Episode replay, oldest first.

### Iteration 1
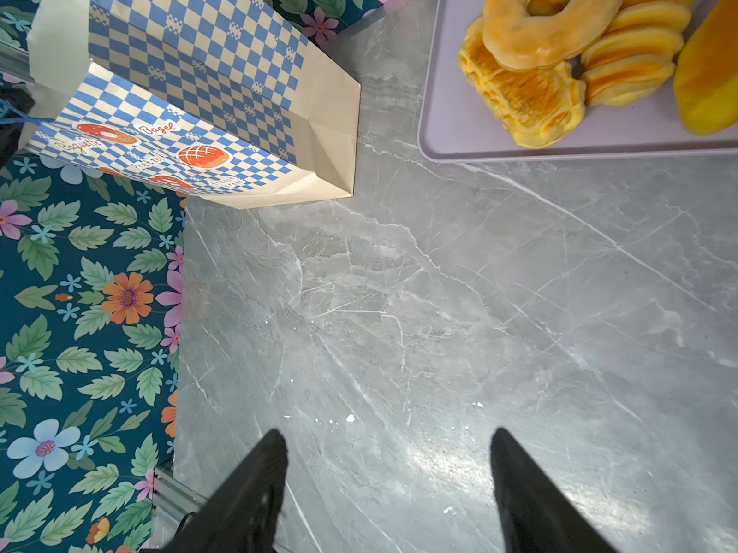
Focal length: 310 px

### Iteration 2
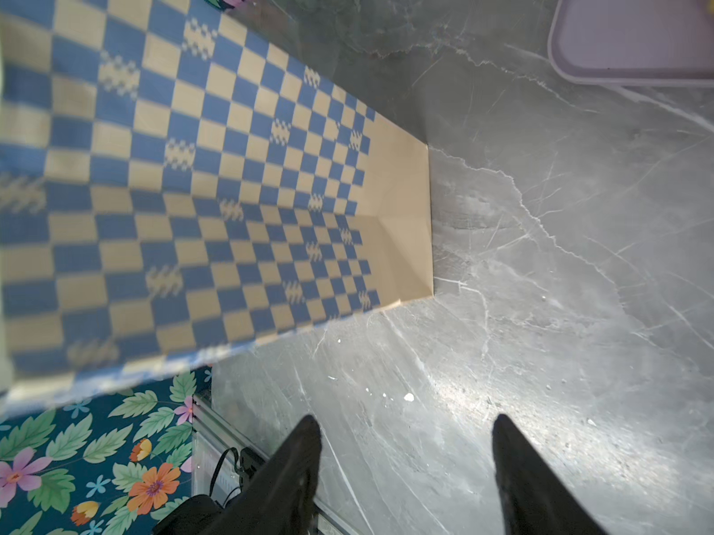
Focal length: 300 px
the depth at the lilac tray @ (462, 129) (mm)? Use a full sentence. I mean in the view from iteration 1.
Seen from the camera, the lilac tray @ (462, 129) lies at a depth of 341 mm.
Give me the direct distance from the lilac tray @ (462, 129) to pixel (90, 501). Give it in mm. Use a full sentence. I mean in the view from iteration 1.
Pixel (90, 501) lies at a distance from the lilac tray @ (462, 129) of about 907 mm.
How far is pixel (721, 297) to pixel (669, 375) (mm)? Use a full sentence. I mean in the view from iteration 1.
Measured in 3D, the distance from pixel (721, 297) to pixel (669, 375) is 66 mm.
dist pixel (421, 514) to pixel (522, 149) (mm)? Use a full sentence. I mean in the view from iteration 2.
Pixel (522, 149) lies at a distance from pixel (421, 514) of about 373 mm.
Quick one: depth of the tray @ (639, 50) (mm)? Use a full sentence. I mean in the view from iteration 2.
The tray @ (639, 50) appears at a camera distance of 182 mm.
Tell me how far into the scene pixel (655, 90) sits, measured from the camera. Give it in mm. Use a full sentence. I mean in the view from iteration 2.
The distance from the camera to pixel (655, 90) is 178 mm.
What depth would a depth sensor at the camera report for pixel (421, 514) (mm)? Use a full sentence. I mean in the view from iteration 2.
Pixel (421, 514) is at a depth of 334 mm.
